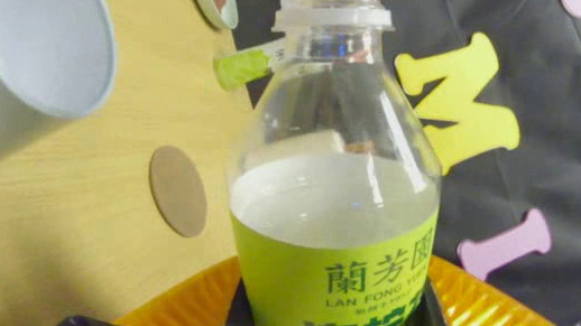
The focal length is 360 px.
What's the distance between the bottle @ column 337, row 194 and the small brown coaster @ column 177, row 191? Round it.

roughly 34 cm

Is the bottle @ column 337, row 194 farther from the camera than the point at column 117, row 230, or is it the other way around?

the point at column 117, row 230

distance from camera to the small brown coaster @ column 177, row 191? Round it.

roughly 40 cm

The point at column 306, row 204 is how far from the camera? Round it.

roughly 9 cm

Using depth, how far is the point at column 306, row 204 from the point at column 369, row 167? Round it.

roughly 2 cm

